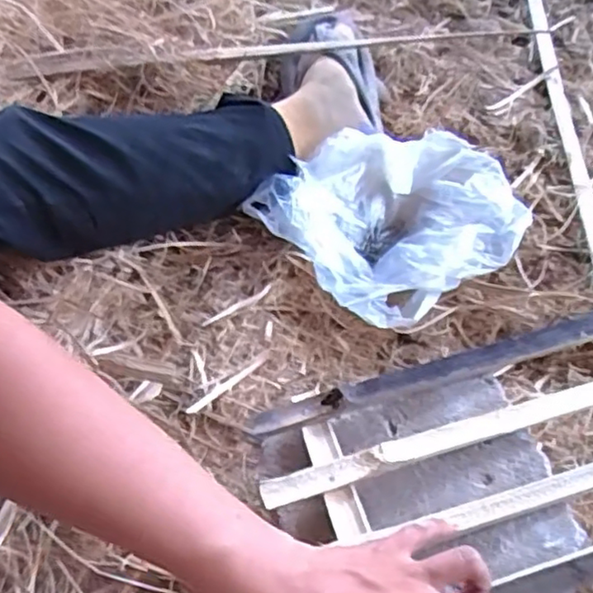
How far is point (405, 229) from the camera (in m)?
0.678
